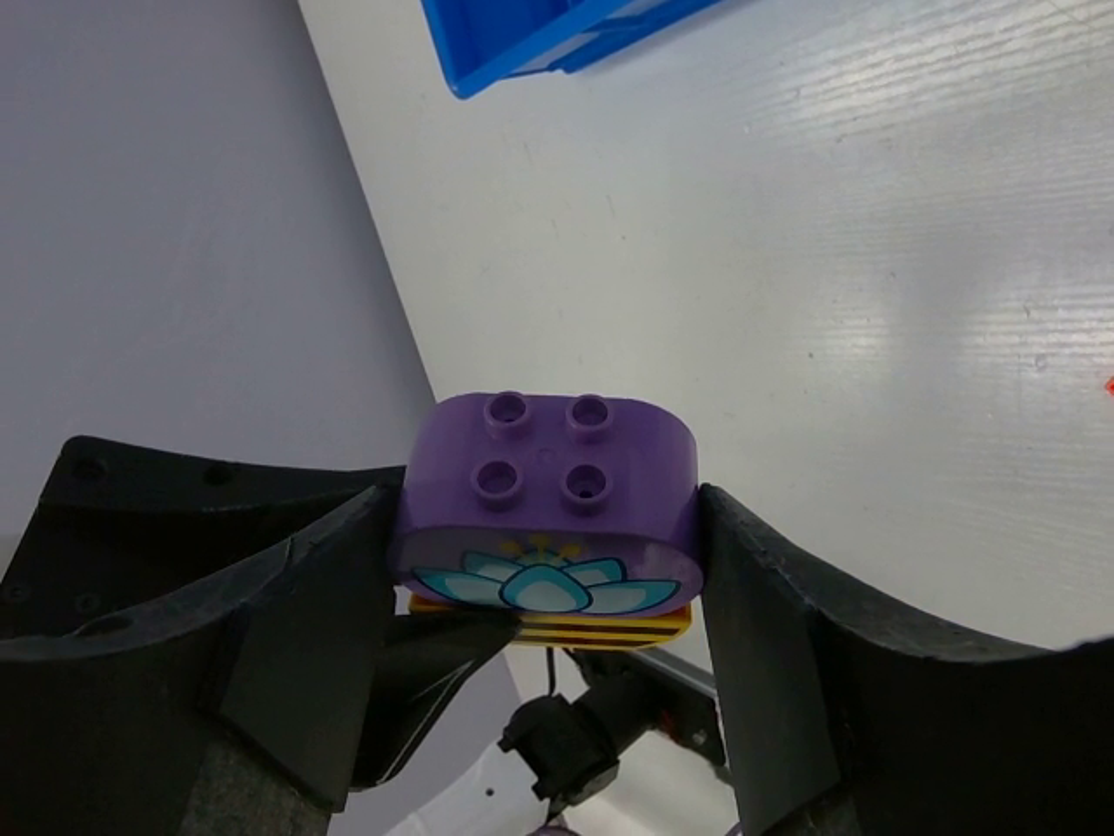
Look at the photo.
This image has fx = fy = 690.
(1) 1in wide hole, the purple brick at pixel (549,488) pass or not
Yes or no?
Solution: no
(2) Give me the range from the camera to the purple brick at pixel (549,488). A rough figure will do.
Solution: The estimated depth of the purple brick at pixel (549,488) from the camera is 0.12m.
